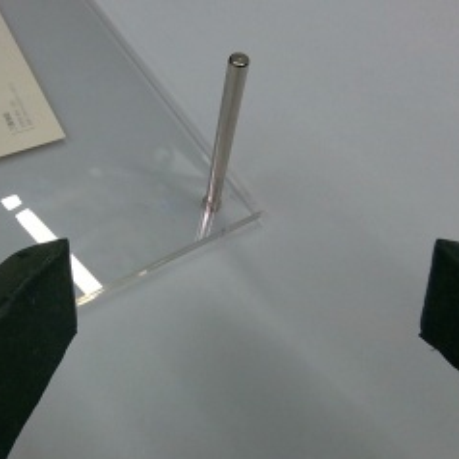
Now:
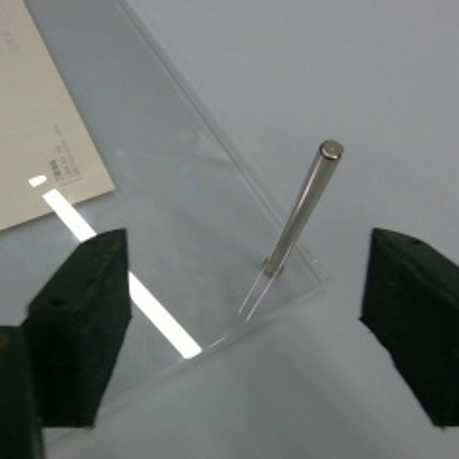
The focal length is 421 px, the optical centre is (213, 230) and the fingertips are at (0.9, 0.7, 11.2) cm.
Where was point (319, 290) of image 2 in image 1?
[254, 223]
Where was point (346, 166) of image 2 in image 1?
[283, 123]
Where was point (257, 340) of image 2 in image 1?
[196, 266]
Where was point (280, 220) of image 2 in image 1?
[210, 154]
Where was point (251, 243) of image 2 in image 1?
[191, 185]
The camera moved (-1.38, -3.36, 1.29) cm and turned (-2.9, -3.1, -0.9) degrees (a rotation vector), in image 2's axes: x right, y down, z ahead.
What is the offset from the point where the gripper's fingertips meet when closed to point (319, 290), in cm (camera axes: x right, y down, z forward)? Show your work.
Match in image 1: (254, 223)
Lens distortion: small
Without the rotation = (254, 223) rotated by (2.9, 3.1, 0.9) degrees = (278, 202)
Disparity in y = 202 - 290 = -88 px
Pixels from centre = 202 - 230 = -28 px
Depth = (focal length · move down - pixels from centre · move ahead) / disparity = (421 · (-3.36) - (-28) · 1.29) / (-88) = (-1414.56 - (-36.12)) / (-88) = -1378.44 / (-88) = 15.7 cm
Right of the camera = (x - centre x) · depth / focal length = (319 - 213) · 15.7 / 421 = 4.0 cm
Down from the camera = (y - centre y) · depth / focal length = (290 - 230) · 15.7 / 421 = 2.2 cm
Offset = (right, down, depth) - fingertips = (4.0, 2.2, 15.7) - (0.9, 0.7, 11.2) = (3.1, 1.5, 4.5) cm
Is that point where the fingertips would close? no
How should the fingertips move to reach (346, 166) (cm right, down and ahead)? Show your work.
Match in image 1: (283, 123)
Lens distortion: small
Without the rotation = (283, 123) rotated by (2.9, 3.1, 0.9) degrees = (310, 100)
Disparity in y = 100 - 166 = -66 px
Pixels from centre = 100 - 230 = -130 px
Depth = (focal length · move down - pixels from centre · move ahead) / disparity = (421 · (-3.36) - (-130) · 1.29) / (-66) = (-1414.56 - (-167.7)) / (-66) = -1246.86 / (-66) = 18.9 cm
Right of the camera = (x - centre x) · depth / focal length = (346 - 213) · 18.9 / 421 = 6.0 cm
Down from the camera = (y - centre y) · depth / focal length = (166 - 230) · 18.9 / 421 = -2.9 cm
Offset = (right, down, depth) - fingertips = (6.0, -2.9, 18.9) - (0.9, 0.7, 11.2) = (5.1, -3.6, 7.7) cm
Is that point where the fingertips would close? no
